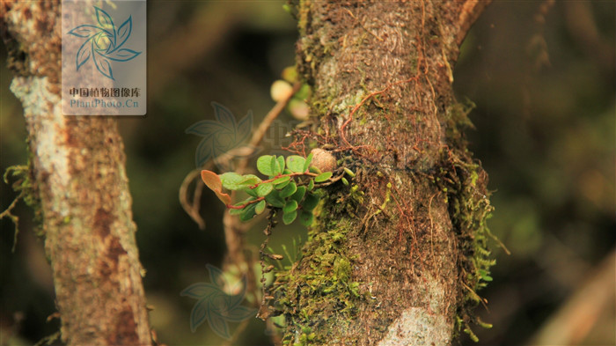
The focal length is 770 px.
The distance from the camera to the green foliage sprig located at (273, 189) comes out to 37.2 centimetres.
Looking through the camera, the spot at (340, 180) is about 38.7 centimetres away.
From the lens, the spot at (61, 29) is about 38.2 centimetres away.
